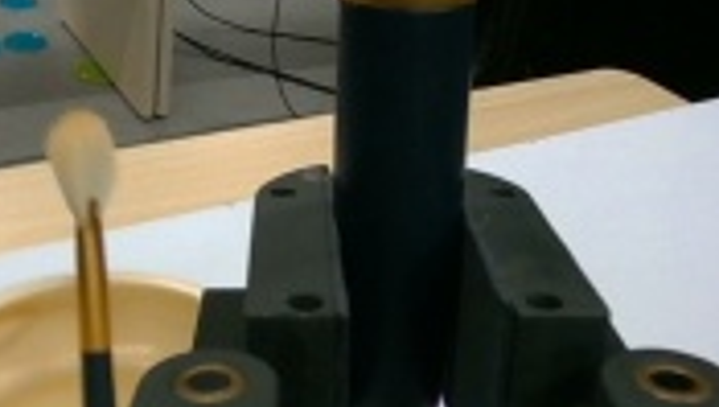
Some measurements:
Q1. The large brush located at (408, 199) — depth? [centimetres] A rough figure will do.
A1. 9 cm

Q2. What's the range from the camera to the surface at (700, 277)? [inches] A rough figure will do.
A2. 17 in

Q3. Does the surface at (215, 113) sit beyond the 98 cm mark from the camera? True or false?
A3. true

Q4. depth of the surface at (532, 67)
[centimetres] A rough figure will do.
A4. 152 cm

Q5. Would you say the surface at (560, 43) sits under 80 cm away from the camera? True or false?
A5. false

